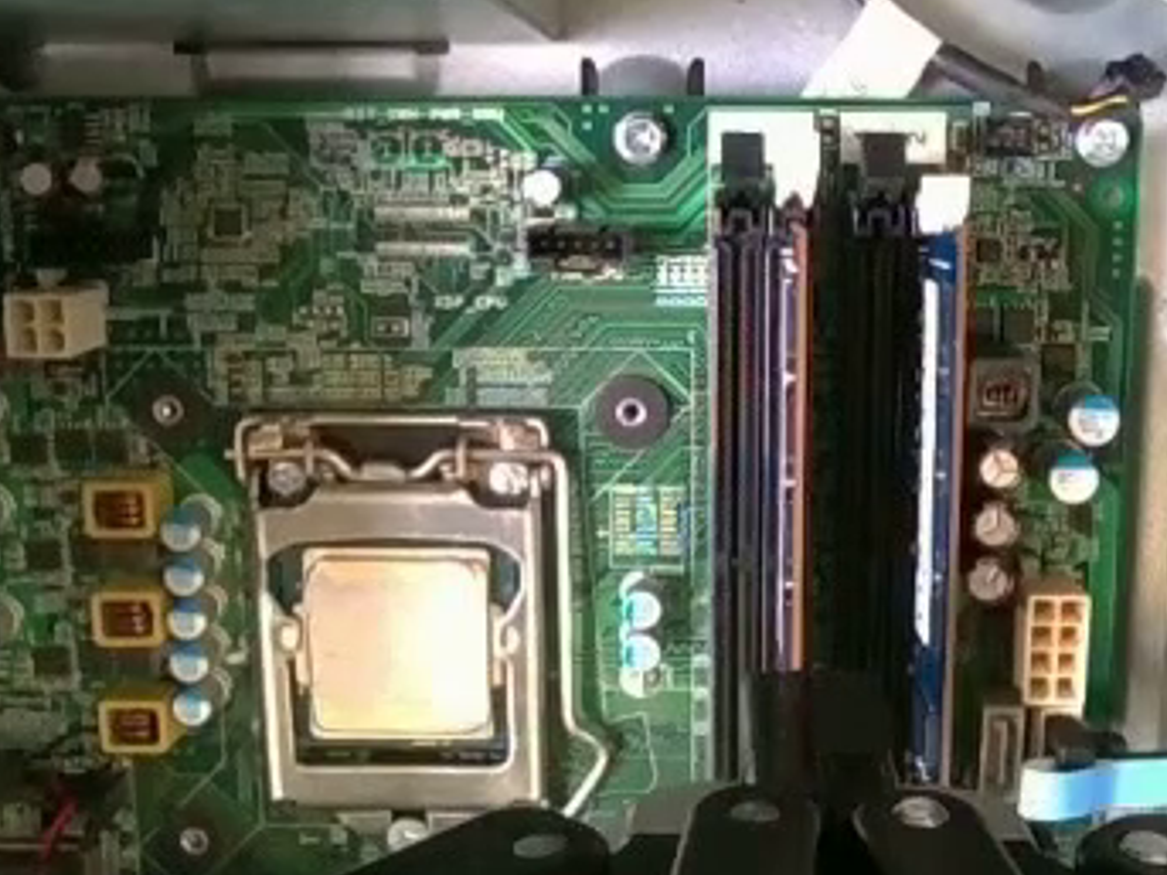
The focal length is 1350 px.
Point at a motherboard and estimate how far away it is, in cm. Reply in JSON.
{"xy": [301, 485], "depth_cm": 21.7}
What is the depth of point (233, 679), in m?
0.222
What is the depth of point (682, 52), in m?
0.218
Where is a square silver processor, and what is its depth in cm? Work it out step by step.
Location: (399, 621)
Edges: (394, 549), (394, 740)
Apparent span = 740 - 549 = 191 px
Actual span ≈ 3.2 cm
Distance = focal length · actual span / apparent span = 1350 · 3.2 / 191 = 22.6 cm
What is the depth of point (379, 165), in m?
0.212
